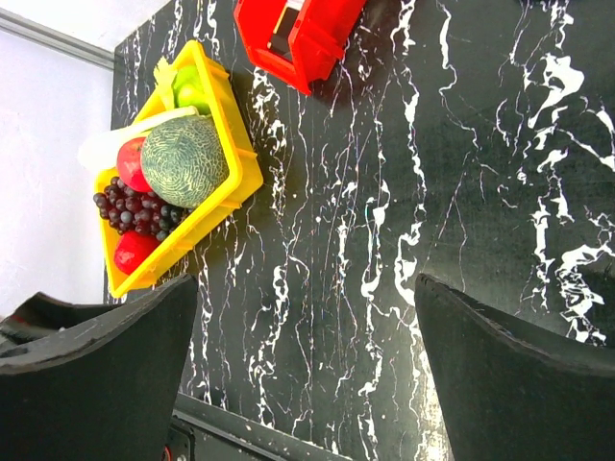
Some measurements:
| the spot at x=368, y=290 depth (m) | 0.390 |
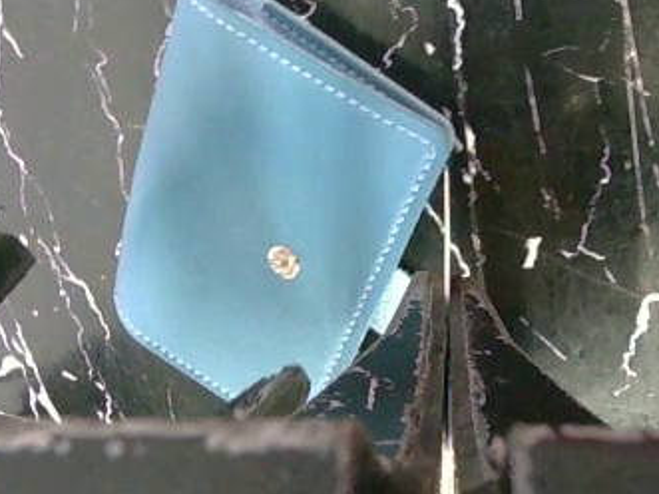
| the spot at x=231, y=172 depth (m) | 0.194 |
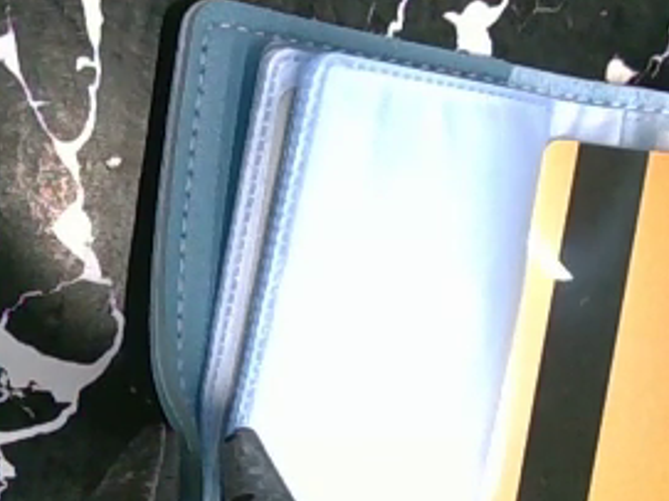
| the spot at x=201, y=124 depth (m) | 0.145 |
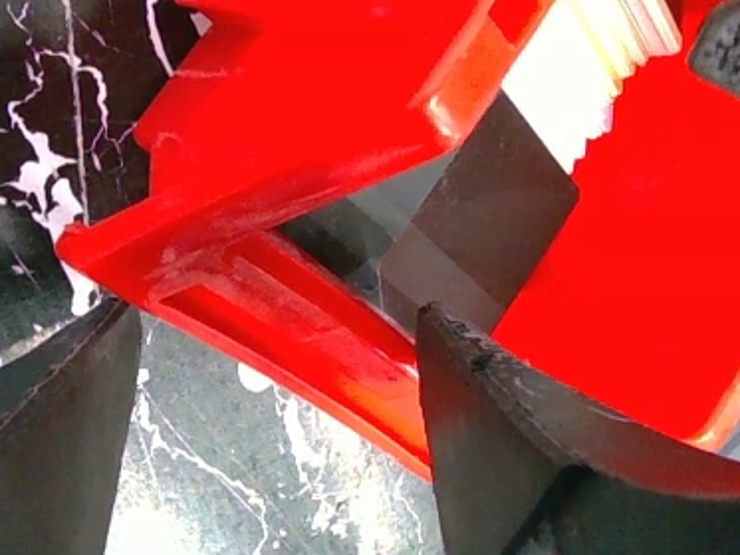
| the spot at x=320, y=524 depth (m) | 0.219 |
